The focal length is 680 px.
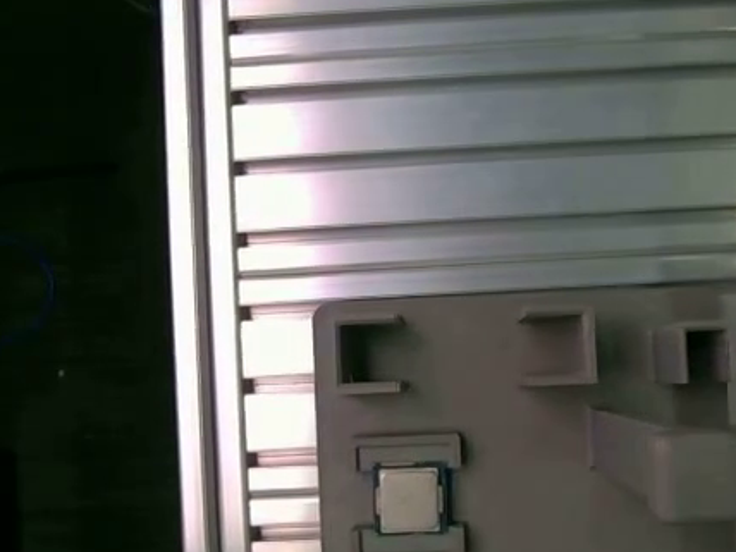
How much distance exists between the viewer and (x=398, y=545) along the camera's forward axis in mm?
339

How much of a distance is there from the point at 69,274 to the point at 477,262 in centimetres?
111.2

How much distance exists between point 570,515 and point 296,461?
14.9cm

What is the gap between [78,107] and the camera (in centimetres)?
134.1

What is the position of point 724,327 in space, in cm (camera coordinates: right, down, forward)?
(17.0, 2.4, 30.9)

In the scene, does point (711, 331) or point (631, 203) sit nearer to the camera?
point (711, 331)

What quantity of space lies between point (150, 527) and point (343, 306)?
3.375ft

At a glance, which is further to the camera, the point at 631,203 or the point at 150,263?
the point at 150,263

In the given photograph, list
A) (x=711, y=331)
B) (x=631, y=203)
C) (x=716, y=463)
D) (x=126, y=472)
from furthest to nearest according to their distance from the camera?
(x=126, y=472), (x=631, y=203), (x=711, y=331), (x=716, y=463)

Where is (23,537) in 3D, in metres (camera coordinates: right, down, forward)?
(-0.624, 0.475, 1.240)

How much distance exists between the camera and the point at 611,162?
1.210ft

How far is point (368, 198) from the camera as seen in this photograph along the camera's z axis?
37.9 centimetres

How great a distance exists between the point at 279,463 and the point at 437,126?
20.4cm

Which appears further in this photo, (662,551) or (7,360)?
(7,360)

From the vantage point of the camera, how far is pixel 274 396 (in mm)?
371

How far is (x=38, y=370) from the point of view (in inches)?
50.47

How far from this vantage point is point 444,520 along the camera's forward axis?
1.104 ft

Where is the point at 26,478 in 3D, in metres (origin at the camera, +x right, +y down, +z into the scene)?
(-0.619, 0.370, 1.255)

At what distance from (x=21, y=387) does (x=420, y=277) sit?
1143 millimetres

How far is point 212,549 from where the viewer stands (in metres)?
0.367

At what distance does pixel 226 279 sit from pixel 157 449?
0.962 meters

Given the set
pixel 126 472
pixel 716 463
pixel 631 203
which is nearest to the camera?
pixel 716 463

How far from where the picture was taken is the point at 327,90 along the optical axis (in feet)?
1.279
